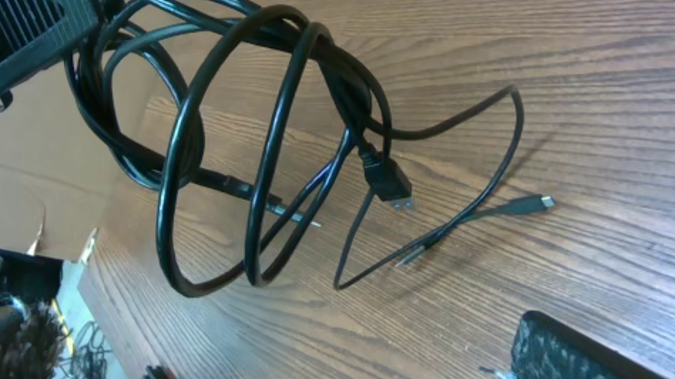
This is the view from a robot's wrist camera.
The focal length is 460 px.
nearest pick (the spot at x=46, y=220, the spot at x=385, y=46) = spot at x=385, y=46
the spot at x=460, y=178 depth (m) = 0.40
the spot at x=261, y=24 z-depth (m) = 0.15
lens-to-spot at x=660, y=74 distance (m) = 0.33
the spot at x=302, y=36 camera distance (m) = 0.15
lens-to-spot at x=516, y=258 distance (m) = 0.36
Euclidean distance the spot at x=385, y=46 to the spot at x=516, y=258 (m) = 0.27
